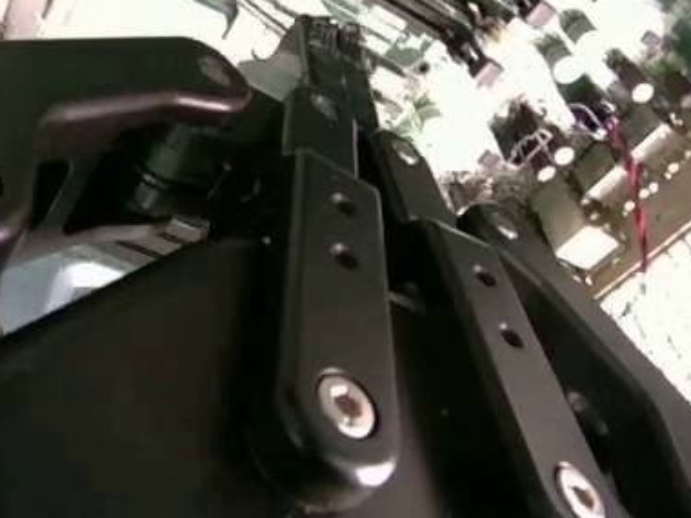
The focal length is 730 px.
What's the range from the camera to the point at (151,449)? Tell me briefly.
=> That's 6.4 cm.
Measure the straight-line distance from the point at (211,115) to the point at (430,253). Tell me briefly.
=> Roughly 3.9 cm in a straight line.
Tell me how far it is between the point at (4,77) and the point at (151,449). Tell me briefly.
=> About 5.1 cm, straight-line.
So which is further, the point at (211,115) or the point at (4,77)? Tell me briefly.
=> The point at (211,115) is deeper.
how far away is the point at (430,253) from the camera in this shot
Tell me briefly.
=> It's roughly 10.6 cm from the lens.
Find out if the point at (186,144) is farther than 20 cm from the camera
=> No
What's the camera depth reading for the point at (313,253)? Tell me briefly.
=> Its depth is about 8.7 cm.
